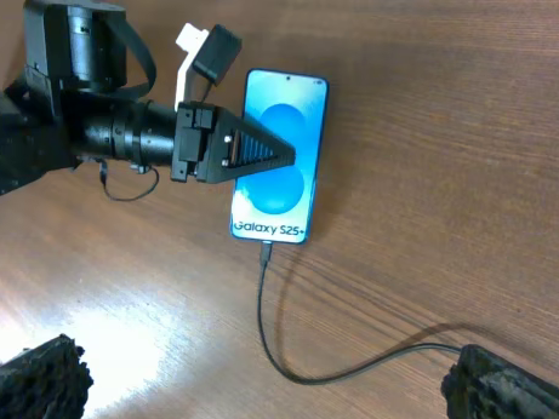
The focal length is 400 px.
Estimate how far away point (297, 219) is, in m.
0.378
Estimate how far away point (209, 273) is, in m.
0.454
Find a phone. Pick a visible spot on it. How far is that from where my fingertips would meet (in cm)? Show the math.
Where the fingertips would meet: at (269, 360), depth: about 9.5 cm
Phone: at (286, 96), depth: about 36.5 cm
Forward = object depth - fingertip depth = 36.5 - 9.5 = 27.0 cm
Right of the fingertips: about 1.5 cm
Down from the fingertips: about -14.6 cm
Distance = sqrt(forward^2 + right^2 + down^2) = sqrt(27.0^2 + 1.5^2 + (-14.6)^2) = 30.7 cm
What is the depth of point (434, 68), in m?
0.376
